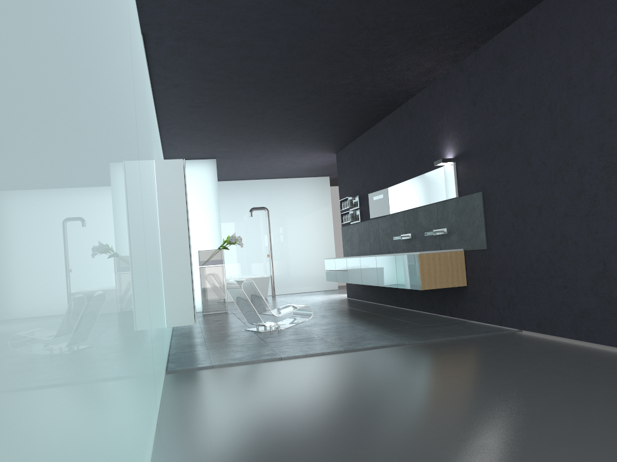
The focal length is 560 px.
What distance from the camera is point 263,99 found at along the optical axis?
9.28 m

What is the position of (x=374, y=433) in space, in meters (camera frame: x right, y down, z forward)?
(0.42, 1.29, 3.55)

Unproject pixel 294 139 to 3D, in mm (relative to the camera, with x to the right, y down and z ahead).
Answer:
(-303, -2041, 12590)

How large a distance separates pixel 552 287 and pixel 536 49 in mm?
2744

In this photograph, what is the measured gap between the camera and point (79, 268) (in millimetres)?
1492

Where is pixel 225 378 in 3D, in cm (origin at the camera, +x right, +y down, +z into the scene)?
(-84, 149, 565)

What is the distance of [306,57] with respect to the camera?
7.54 metres

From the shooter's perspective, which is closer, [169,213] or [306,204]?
[169,213]

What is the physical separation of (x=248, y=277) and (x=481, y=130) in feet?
36.7

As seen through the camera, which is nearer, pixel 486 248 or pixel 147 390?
pixel 147 390

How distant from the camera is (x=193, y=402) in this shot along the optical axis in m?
4.75

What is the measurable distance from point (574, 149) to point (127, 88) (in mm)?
4603

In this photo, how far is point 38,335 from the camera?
103cm

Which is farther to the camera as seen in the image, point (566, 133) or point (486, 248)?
point (486, 248)

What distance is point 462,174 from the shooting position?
832cm

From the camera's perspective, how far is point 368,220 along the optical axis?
12.5 meters

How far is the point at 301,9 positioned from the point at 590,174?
3478mm

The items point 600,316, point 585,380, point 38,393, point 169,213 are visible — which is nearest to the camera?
point 38,393

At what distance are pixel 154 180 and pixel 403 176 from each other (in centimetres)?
501

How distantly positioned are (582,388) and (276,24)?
4.82 meters

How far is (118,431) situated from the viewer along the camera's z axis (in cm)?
200

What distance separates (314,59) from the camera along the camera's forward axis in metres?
7.61

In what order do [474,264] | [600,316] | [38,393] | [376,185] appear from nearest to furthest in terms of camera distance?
[38,393]
[600,316]
[474,264]
[376,185]
